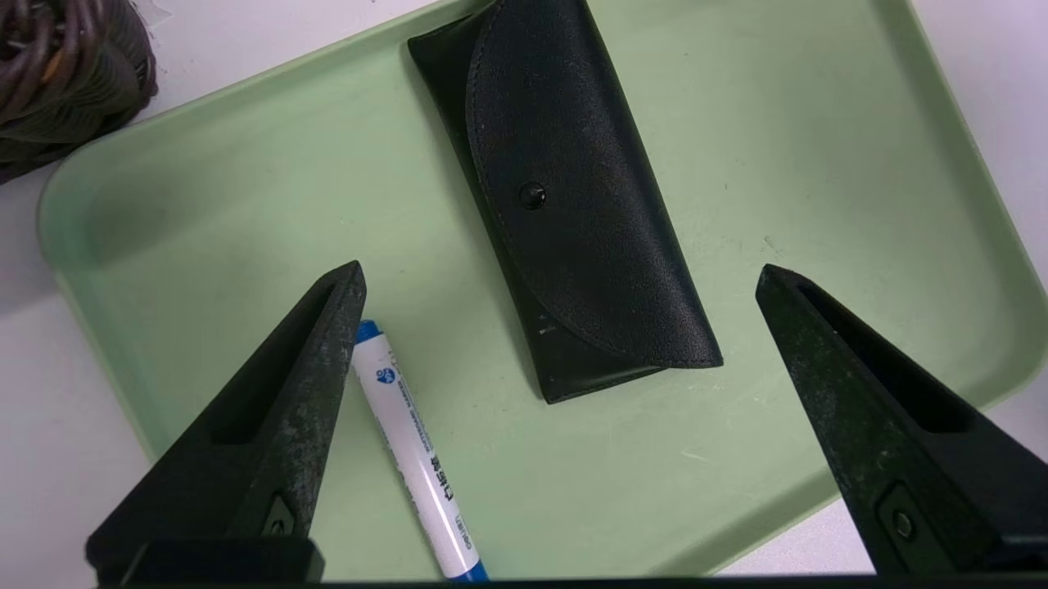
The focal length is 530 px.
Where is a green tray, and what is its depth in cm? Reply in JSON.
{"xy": [292, 178], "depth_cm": 22.1}
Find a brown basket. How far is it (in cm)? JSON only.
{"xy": [78, 78], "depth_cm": 12.8}
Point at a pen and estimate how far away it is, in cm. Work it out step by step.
Pixel: (377, 369)
Opposite edges: (396, 462), (432, 447)
Size in pixels = √((432 - 396)² + (462 - 447)²) = 39 px
Real size ≈ 1.5 cm
Depth = focal length · real size / size in pixels = 530 · 1.5 / 39 = 20.4 cm
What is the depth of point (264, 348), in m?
0.093
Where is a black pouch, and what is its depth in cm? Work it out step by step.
Pixel: (514, 64)
Opposite edges: (487, 230), (650, 167)
Size in pixels = √((650 - 487)² + (230 - 167)²) = 175 px
Real size ≈ 6.7 cm
Depth = focal length · real size / size in pixels = 530 · 6.7 / 175 = 20.3 cm
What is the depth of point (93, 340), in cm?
20.4
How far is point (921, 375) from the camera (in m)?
0.083
